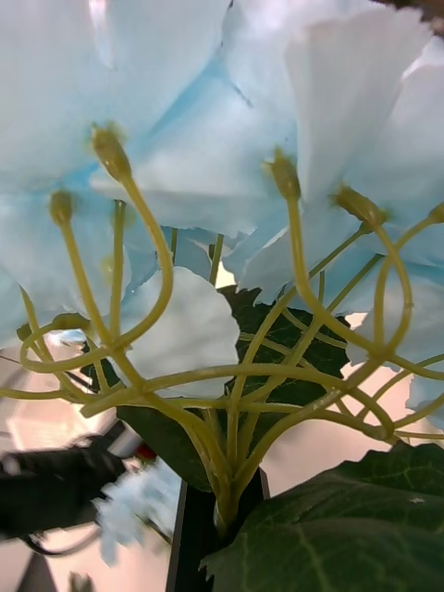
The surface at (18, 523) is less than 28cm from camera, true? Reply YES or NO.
NO

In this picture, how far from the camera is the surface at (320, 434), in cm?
34.7cm

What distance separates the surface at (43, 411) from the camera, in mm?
831mm

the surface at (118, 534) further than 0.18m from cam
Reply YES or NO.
YES

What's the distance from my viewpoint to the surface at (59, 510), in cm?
38.5cm

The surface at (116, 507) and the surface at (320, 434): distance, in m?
0.217m

